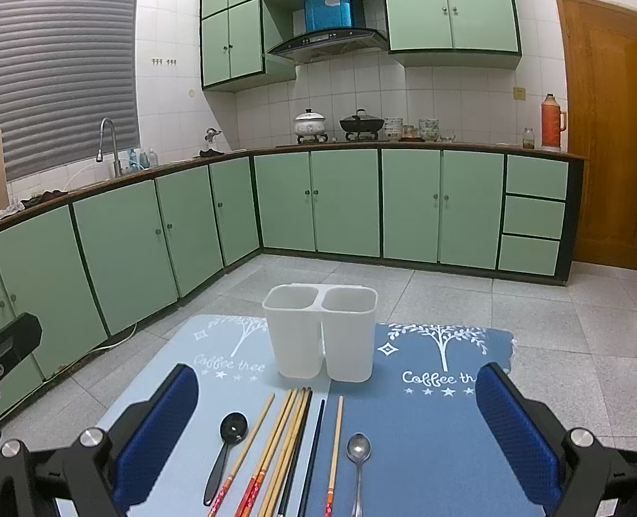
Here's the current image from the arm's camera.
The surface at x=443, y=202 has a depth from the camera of one hundred eighty-two centimetres.
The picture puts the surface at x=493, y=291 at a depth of one hundred sixty-eight centimetres.
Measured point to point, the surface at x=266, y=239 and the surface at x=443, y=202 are one hundred thirty-one centimetres apart.
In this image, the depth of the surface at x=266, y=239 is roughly two hundred fifty centimetres.
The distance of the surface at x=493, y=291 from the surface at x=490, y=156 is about seventy-five centimetres.
